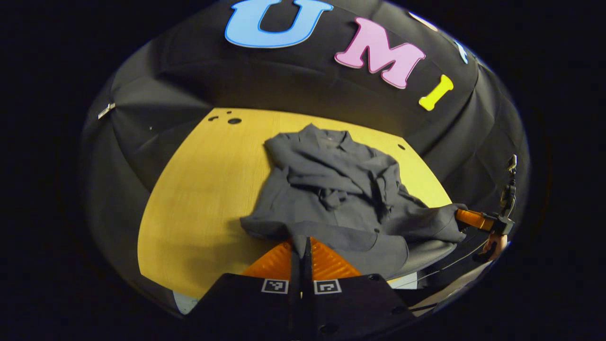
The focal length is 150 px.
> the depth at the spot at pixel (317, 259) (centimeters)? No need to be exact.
The depth is 10cm.
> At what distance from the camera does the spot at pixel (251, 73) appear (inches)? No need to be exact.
Approximately 16in.
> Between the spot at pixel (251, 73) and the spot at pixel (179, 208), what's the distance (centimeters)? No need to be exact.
It's about 52cm.
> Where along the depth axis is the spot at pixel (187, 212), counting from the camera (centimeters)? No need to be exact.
Somewhere near 23cm.
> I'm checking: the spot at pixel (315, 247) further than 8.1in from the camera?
no
